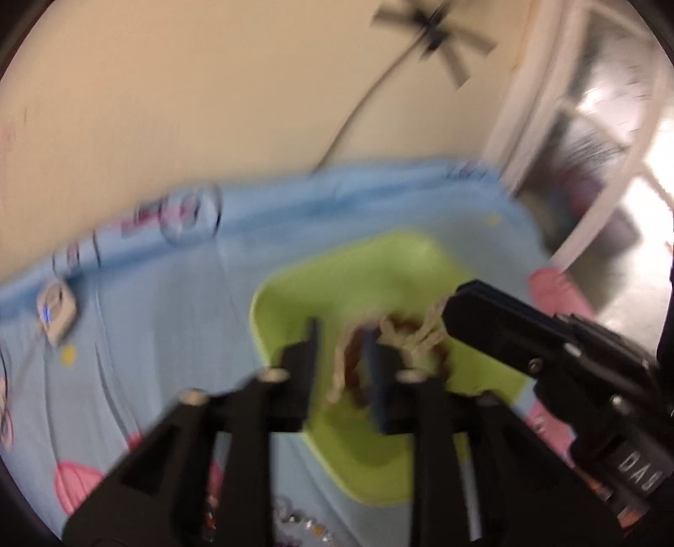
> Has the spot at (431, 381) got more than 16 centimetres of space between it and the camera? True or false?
False.
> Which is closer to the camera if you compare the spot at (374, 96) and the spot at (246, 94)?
spot at (246, 94)
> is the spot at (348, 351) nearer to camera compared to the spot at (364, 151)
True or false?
True.
